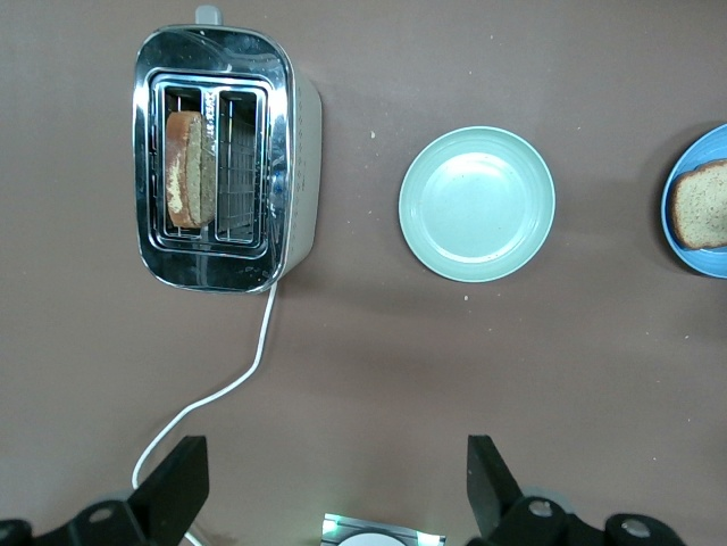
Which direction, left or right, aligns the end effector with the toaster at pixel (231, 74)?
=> left
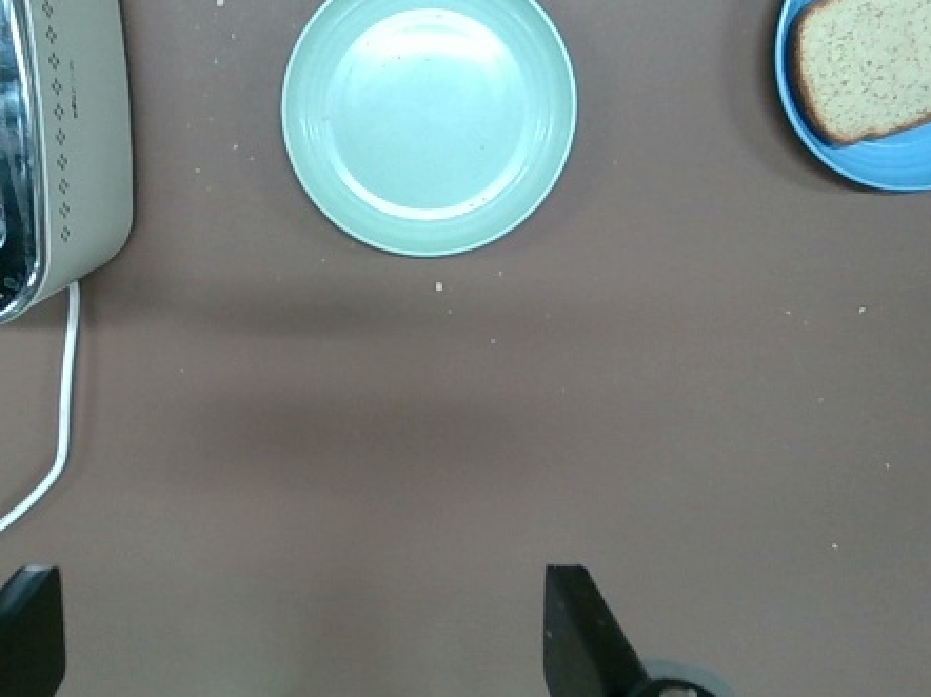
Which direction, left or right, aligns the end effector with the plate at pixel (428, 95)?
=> right
